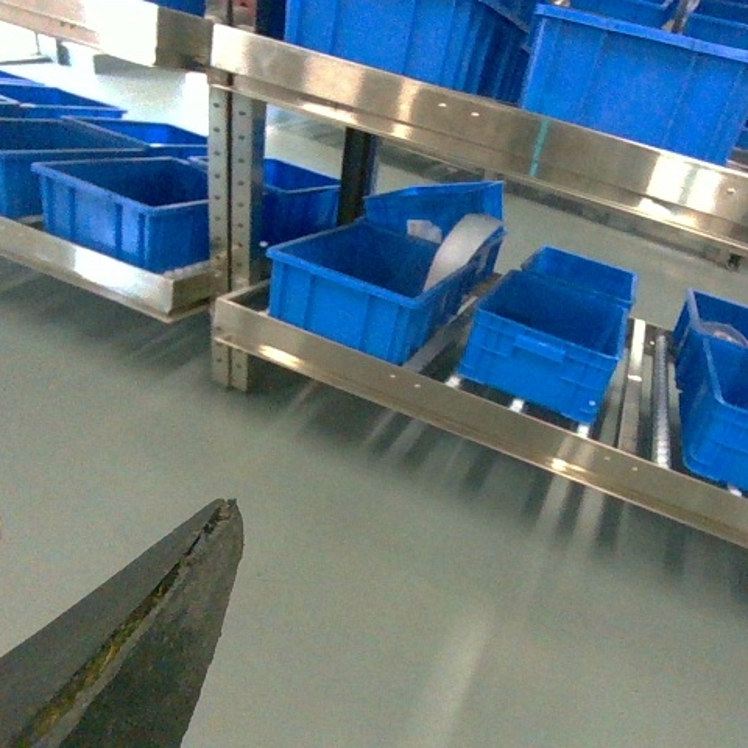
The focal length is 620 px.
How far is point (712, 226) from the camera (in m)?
0.953
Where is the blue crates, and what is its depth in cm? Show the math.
Location: (546, 345)
Edges: (476, 314), (614, 370)
Apparent size = √((614 - 476)² + (370 - 314)²) = 149 px
Real size ≈ 30.2 cm
Distance = focal length × real size / apparent size = 620 × 30.2 / 149 = 125.7 cm
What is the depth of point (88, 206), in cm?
142.3
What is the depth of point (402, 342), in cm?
127.9
